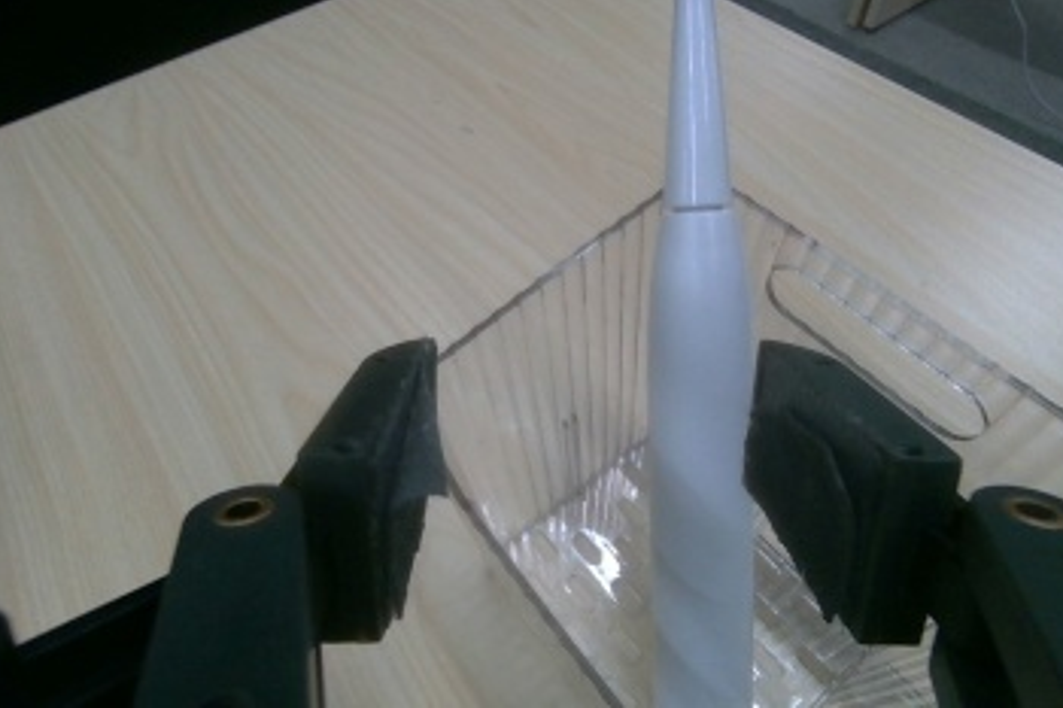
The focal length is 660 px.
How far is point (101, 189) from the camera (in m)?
0.345
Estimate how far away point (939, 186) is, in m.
0.313
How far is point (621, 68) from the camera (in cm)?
38.2
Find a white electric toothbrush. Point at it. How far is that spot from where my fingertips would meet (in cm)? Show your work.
Where the fingertips would meet: at (585, 381), depth ≈ 11.2 cm
White electric toothbrush: at (703, 436), depth ≈ 14.1 cm
Ahead = object depth − fingertip depth = 14.1 − 11.2 = 2.9 cm
Right of the fingertips ≈ 2.7 cm
Down from the fingertips ≈ 1.3 cm
Total distance = √(ahead² + right² + down²) = √(2.9² + 2.7² + 1.3²) = 4.2 cm
